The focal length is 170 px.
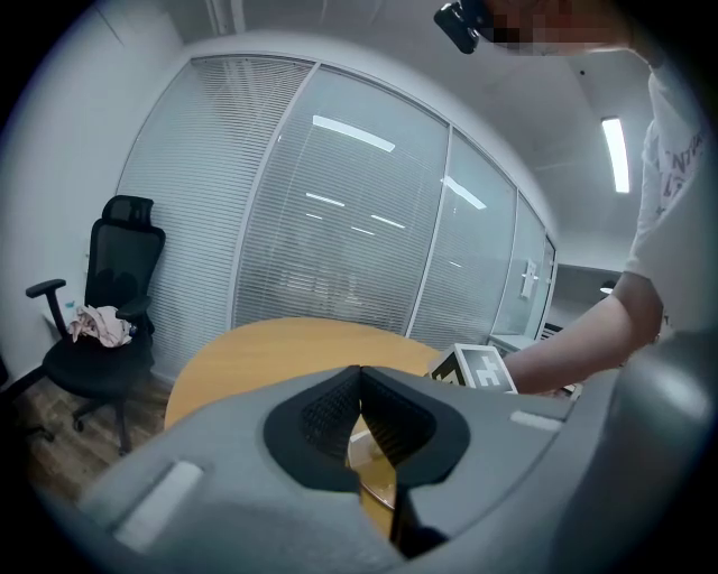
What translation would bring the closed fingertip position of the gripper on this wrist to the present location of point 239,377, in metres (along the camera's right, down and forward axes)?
(-0.281, 0.163, 0.202)

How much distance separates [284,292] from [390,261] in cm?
64.3

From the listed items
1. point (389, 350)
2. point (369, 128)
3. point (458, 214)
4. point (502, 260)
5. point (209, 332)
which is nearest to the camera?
point (389, 350)

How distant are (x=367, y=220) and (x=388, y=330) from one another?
0.707 meters

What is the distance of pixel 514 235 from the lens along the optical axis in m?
1.389

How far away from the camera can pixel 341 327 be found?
2.740 ft

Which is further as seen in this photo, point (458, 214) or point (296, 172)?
point (458, 214)

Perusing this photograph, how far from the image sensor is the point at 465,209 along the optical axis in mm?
1126

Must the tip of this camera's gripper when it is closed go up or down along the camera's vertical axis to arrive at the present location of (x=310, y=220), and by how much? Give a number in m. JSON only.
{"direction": "up", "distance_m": 0.391}

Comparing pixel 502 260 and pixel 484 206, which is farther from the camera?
pixel 502 260

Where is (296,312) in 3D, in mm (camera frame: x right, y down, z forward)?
(-346, 163, 909)

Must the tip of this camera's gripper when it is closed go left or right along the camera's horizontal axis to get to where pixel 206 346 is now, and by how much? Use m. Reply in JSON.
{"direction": "left", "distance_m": 0.429}

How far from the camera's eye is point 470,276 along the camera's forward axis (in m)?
1.229

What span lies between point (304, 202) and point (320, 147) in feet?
1.150

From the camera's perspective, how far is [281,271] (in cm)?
85.5

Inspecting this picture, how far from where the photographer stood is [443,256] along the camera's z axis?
43.90 inches

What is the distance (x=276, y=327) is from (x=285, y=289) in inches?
11.47

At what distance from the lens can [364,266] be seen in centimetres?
97.6

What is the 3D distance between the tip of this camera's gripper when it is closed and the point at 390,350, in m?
0.645

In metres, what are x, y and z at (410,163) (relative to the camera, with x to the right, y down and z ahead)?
(0.340, -0.796, 0.957)

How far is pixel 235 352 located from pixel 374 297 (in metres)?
0.776

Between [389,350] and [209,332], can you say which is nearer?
[389,350]

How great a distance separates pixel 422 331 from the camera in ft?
3.792

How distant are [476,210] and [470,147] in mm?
605

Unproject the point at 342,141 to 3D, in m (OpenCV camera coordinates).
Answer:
(-0.093, -0.836, 0.825)

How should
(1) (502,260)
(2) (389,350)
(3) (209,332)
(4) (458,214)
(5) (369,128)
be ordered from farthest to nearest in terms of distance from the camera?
1. (1) (502,260)
2. (4) (458,214)
3. (5) (369,128)
4. (3) (209,332)
5. (2) (389,350)

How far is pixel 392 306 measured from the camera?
1067 millimetres
